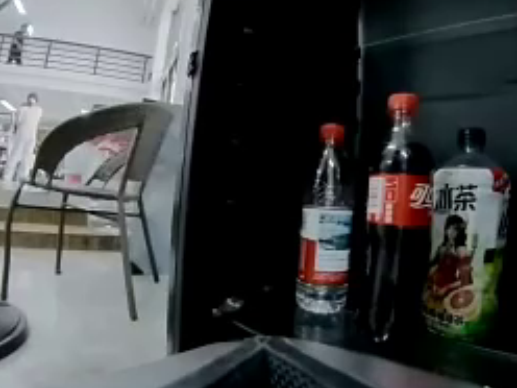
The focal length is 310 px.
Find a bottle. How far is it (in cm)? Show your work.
Position in the image: (401, 184)
Edge pixels: (367, 217), (429, 219)
Size in pixels = sqrt((429 - 367)**2 + (219 - 217)**2) = 62 px
Real size ~ 5.8 cm
Depth = focal length * real size / size in pixels = 310 * 5.8 / 62 = 29.0 cm
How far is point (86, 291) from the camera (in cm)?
113.1
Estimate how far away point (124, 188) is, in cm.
101.6
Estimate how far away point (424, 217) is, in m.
0.269
